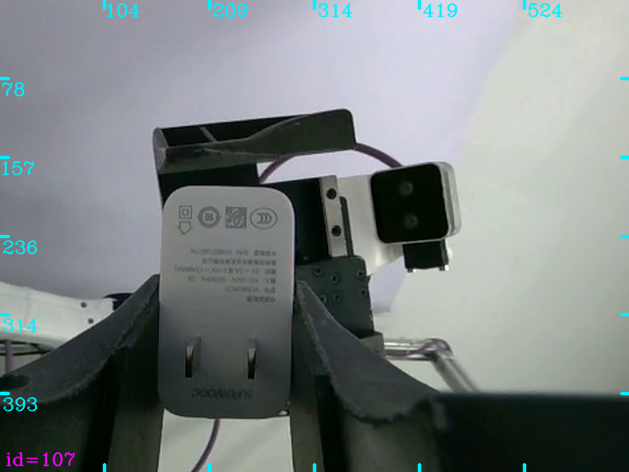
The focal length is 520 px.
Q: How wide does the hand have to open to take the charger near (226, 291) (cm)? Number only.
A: 3.1
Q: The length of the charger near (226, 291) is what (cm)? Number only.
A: 5.3
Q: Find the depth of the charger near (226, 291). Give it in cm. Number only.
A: 12.0
